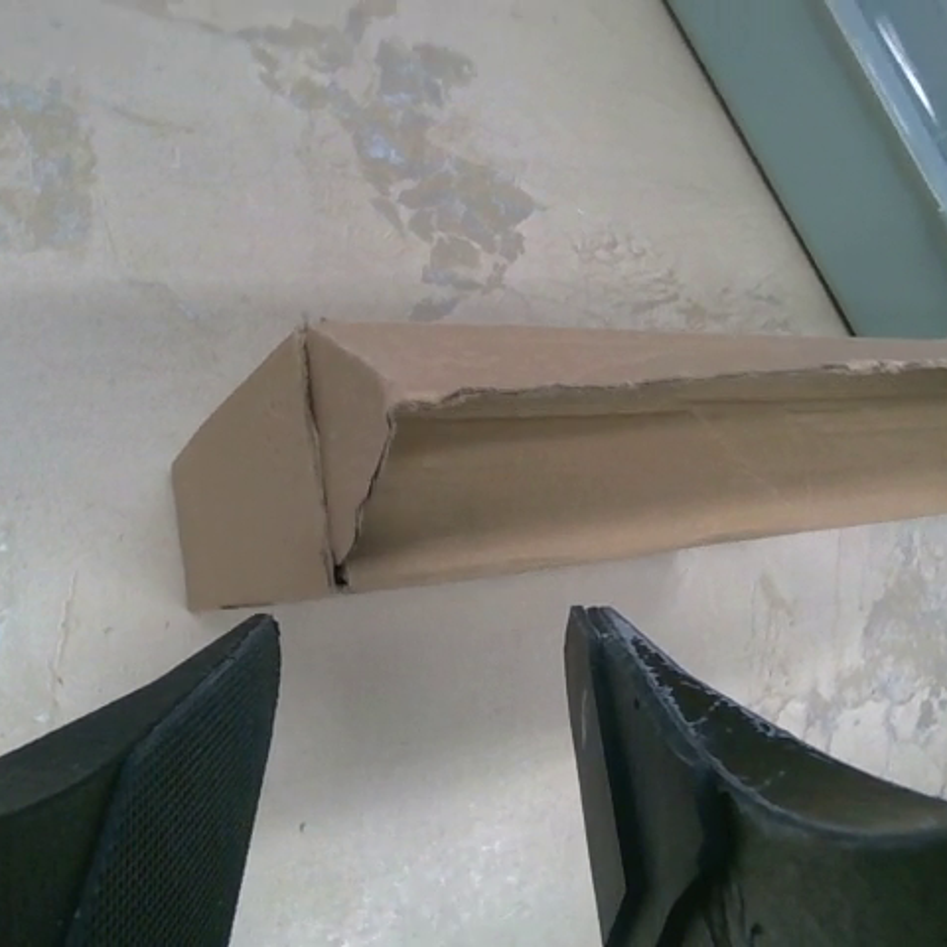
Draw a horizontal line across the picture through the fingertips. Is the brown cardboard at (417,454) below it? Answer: No.
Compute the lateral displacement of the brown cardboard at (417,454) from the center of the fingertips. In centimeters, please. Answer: Left: 0.6 centimeters.
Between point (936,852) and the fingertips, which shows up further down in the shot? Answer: Point (936,852).
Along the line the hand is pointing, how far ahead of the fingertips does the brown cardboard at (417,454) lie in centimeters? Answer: Approximately 5.2 centimeters.
